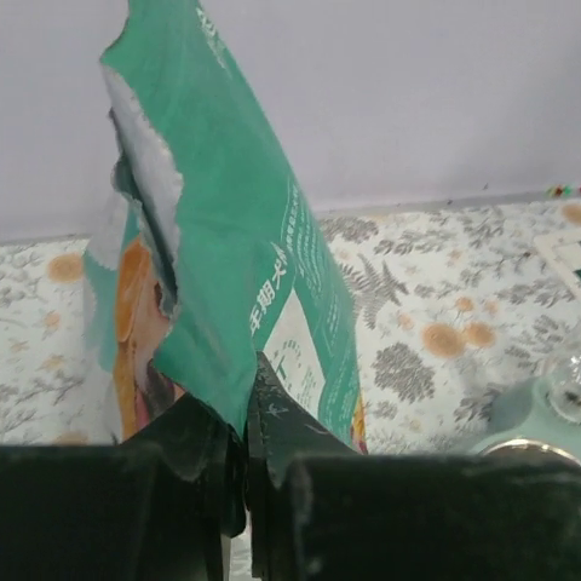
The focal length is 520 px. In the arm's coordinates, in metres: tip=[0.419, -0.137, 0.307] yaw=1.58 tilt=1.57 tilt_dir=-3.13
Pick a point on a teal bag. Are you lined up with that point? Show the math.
Teal bag: pixel (214, 289)
Where the gripper would land if lowered vertically: (240, 361)
Error right in the image ≈ -0.008 m
Error up in the image ≈ -0.015 m (measured in the arm's xy plane; from this camera angle, the point appears above the landing spot)
Image right, in the arm's axes = (cos(yaw), sin(yaw)) = (cos(1.58), sin(1.58)) = (-0.009, 1.000)
Image up, in the arm's axes = (-sin(yaw), cos(yaw)) = (-1.000, -0.009)
Move = error right × image right + error up × image up = -0.008 × (-0.009, 1.000) + (-0.015) × (-1.000, -0.009) = (0.015, -0.008) m
Goal = tip + move = (0.419, -0.137) + (0.015, -0.008) = (0.434, -0.145) m
Distance to move = √(0.015² + (-0.008)²) = 0.017 m
Lined up (within 0.02 m)? 0.017 < 0.02, so yes
